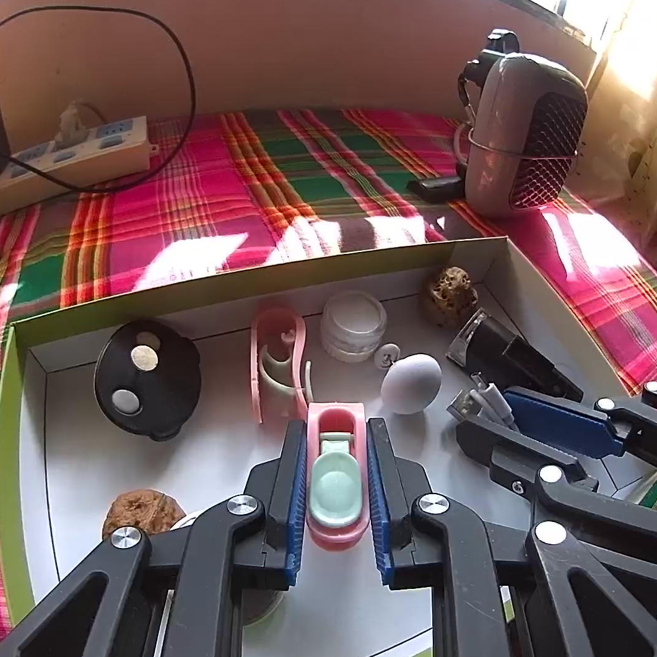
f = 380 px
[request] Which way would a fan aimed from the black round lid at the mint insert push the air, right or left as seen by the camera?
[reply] right
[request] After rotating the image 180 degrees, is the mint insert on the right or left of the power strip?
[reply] left
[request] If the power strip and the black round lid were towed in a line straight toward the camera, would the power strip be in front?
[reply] no
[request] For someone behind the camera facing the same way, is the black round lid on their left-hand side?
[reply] yes
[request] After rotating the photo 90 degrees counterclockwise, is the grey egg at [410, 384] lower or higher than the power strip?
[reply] higher
